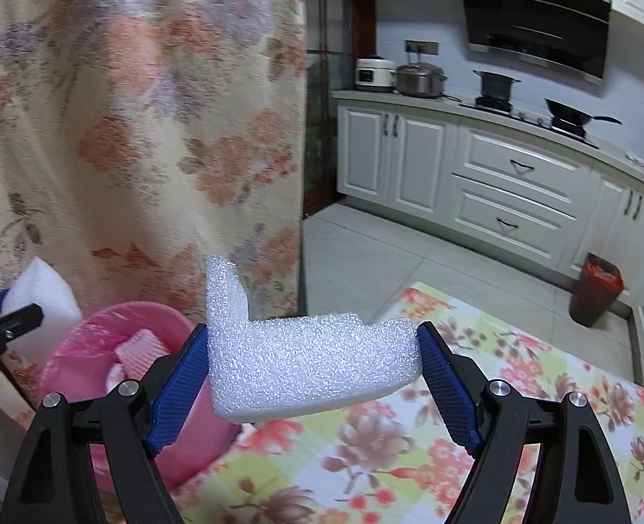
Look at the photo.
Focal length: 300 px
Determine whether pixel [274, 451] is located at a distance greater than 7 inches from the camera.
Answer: yes
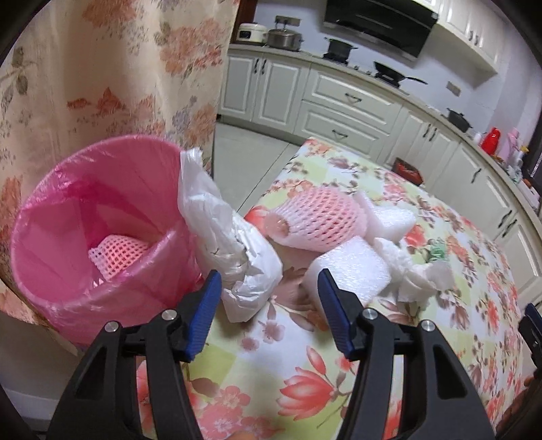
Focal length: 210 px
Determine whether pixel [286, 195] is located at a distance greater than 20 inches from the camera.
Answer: no
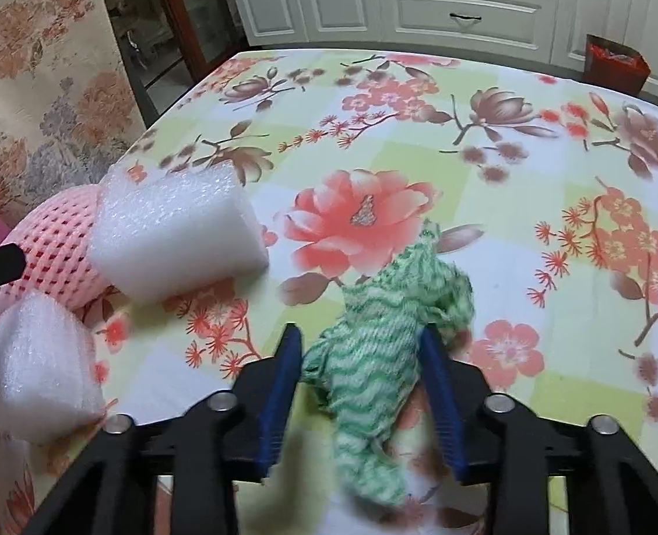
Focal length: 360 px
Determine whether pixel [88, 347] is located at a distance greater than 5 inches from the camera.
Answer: yes
